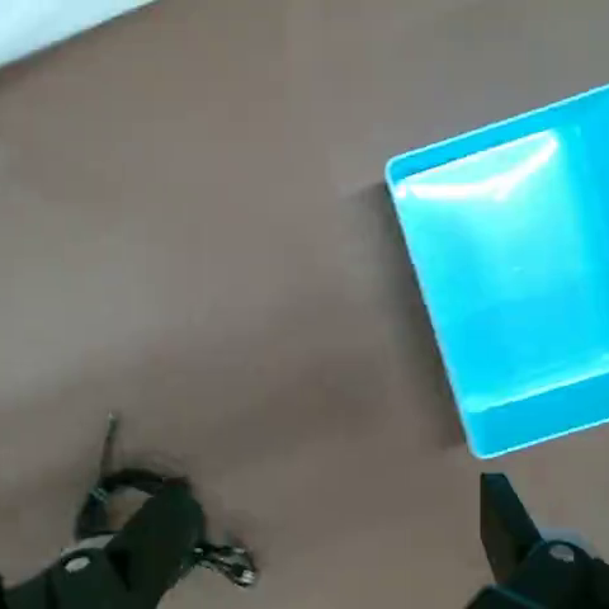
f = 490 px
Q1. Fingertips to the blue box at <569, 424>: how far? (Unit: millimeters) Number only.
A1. 435

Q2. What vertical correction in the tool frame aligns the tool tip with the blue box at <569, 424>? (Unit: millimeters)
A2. 113 down

